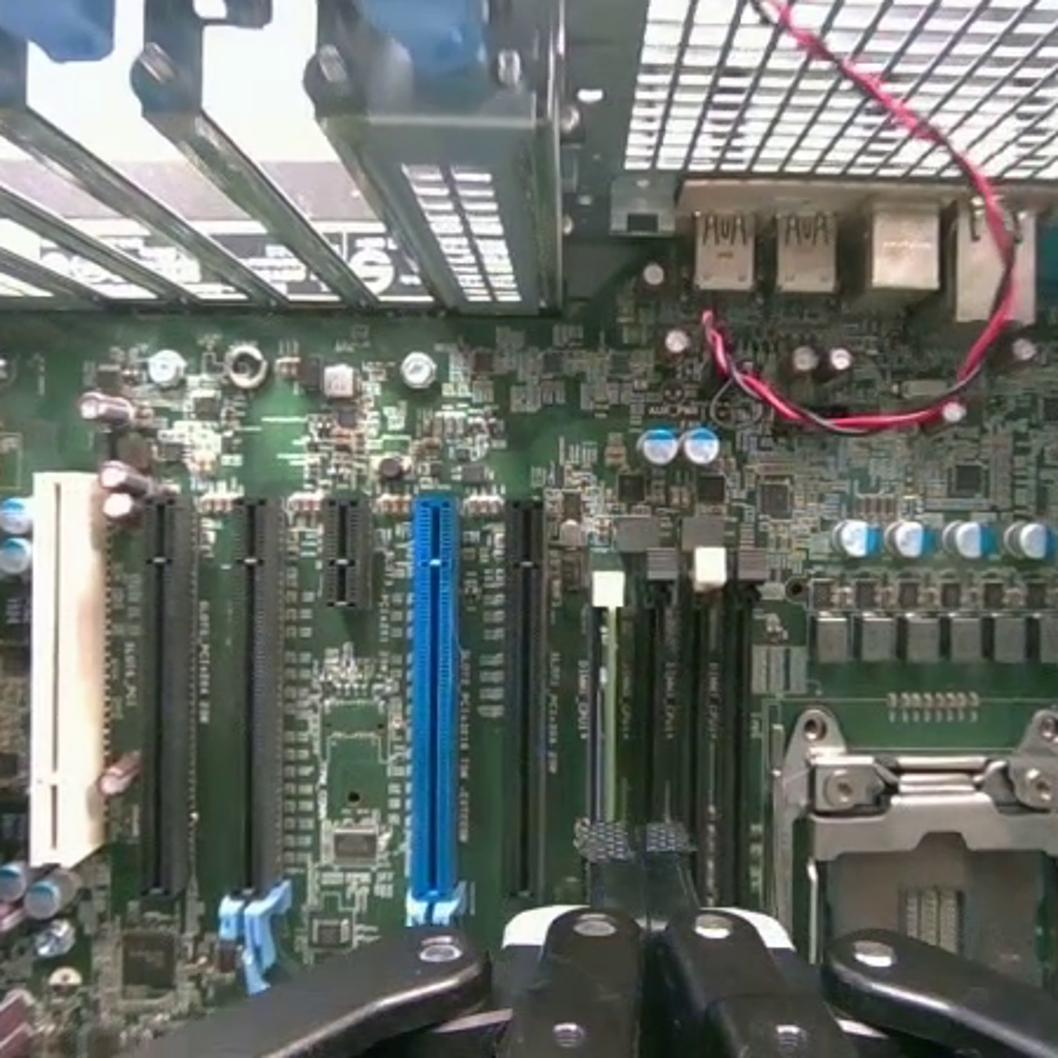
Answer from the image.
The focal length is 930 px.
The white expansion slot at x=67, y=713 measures 0.015 m across.
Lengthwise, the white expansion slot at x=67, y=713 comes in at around 0.086 m.
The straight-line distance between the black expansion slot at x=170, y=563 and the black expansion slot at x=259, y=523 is 0.022 m.
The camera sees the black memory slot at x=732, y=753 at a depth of 0.217 m.
